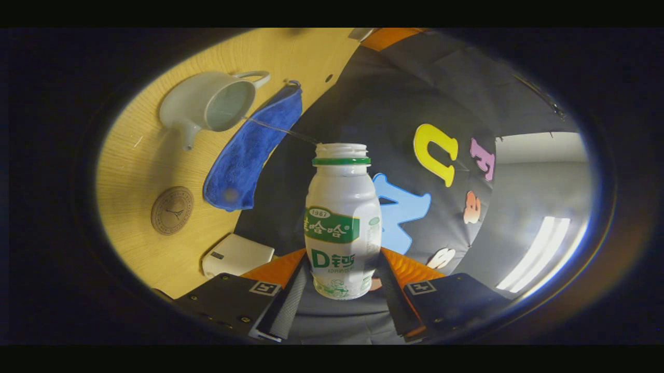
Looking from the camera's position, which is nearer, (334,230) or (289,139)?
(334,230)

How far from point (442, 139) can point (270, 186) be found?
0.775 meters

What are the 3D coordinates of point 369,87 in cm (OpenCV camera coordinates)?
(16.5, -57.3, 50.1)

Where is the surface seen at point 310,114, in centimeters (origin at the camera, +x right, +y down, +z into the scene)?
(-8.1, -35.7, 49.3)

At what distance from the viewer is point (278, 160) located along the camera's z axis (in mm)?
474

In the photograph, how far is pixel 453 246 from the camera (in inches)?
24.32

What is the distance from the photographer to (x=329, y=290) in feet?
0.400

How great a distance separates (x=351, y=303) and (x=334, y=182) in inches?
29.31

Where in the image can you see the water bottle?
[342,223]

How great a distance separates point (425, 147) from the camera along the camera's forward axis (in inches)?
21.30

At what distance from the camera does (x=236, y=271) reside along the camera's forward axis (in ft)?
0.885

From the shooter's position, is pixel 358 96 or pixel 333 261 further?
pixel 358 96

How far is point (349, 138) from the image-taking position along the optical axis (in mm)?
523

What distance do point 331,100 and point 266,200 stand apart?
0.504 meters

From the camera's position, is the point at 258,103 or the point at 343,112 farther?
the point at 343,112

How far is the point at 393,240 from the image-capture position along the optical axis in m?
0.572

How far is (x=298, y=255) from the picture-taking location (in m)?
0.130

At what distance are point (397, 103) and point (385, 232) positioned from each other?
633mm
